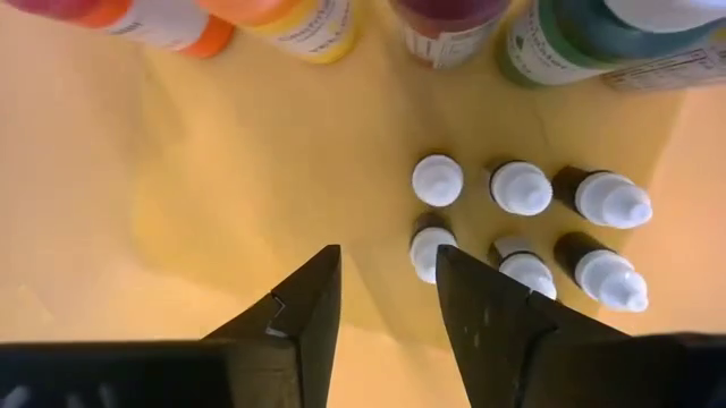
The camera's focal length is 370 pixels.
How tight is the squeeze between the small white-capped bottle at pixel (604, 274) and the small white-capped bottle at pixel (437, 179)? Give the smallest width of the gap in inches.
roughly 2.1in

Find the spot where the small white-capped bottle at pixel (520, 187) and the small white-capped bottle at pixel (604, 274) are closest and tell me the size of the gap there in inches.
roughly 1.2in

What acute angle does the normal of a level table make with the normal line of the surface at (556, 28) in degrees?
roughly 85 deg

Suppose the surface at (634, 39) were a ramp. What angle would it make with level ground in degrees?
roughly 72 deg

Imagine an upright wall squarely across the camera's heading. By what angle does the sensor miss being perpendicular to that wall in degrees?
roughly 15 deg

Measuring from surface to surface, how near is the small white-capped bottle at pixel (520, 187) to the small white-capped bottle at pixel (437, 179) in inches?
roughly 0.5in

